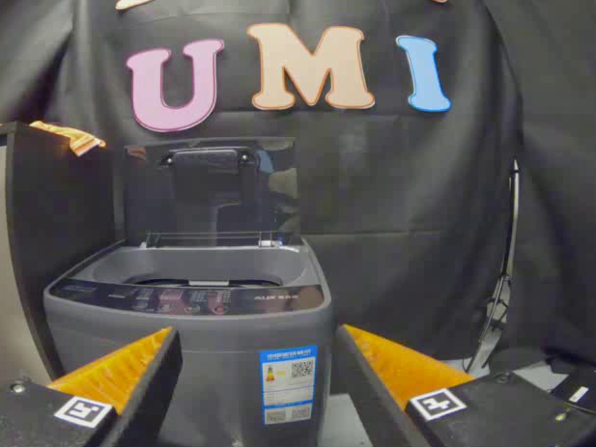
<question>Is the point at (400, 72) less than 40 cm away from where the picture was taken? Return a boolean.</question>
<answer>false</answer>
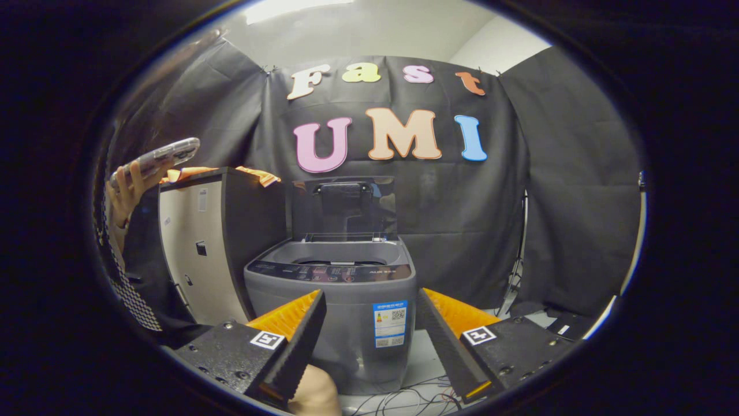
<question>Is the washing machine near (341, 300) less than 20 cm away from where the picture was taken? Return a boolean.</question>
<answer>false</answer>
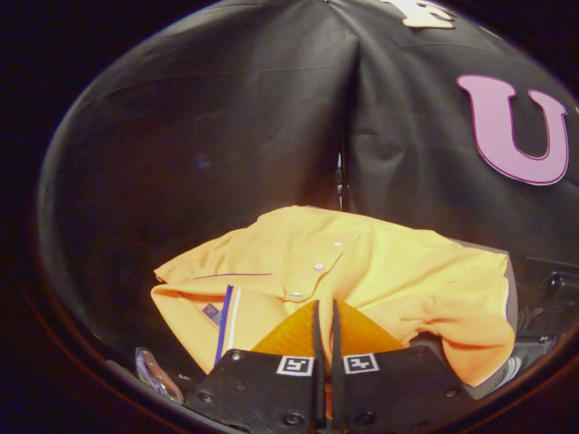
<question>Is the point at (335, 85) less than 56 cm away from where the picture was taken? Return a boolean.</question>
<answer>true</answer>
